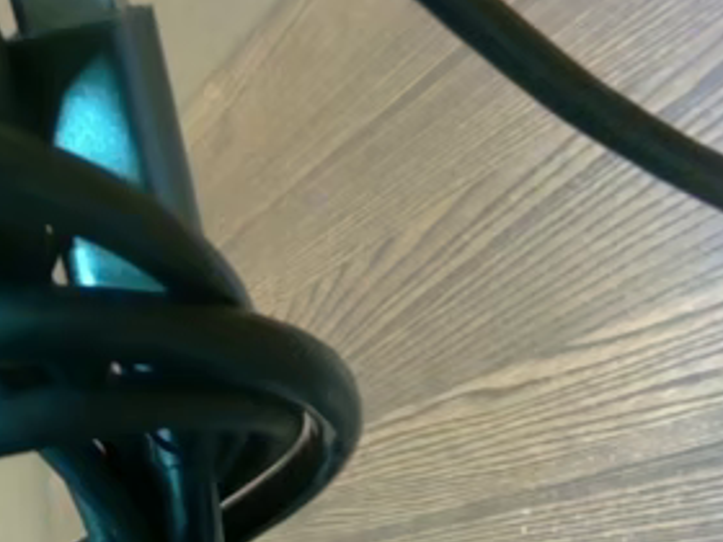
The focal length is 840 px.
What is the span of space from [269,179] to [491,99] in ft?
0.758

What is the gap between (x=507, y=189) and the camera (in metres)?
0.553

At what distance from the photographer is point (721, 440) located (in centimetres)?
44.3

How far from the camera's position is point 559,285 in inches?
20.35

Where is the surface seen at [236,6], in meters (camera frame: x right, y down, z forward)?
(-0.112, -0.232, 0.740)

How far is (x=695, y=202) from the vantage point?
46.5 centimetres

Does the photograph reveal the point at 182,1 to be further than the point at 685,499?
Yes

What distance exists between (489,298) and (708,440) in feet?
0.506

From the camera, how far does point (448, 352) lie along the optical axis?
22.48 inches

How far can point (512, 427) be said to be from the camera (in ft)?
1.732

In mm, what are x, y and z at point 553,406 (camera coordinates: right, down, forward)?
(108, 79, 510)

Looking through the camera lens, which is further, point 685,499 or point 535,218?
point 535,218

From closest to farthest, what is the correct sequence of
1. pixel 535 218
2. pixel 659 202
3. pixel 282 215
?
pixel 659 202 → pixel 535 218 → pixel 282 215

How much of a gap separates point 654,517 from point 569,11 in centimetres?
29.1

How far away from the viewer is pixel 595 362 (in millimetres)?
495

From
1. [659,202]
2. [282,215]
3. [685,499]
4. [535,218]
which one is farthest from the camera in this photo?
[282,215]

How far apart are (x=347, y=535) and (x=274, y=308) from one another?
198 mm

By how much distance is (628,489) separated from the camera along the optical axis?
1.550 ft

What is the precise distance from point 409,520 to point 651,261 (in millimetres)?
230

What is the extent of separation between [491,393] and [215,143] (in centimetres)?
39.4

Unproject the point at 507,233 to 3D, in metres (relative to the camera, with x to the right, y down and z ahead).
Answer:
(0.086, -0.022, 0.549)

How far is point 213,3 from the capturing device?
729mm

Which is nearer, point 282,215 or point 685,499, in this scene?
point 685,499
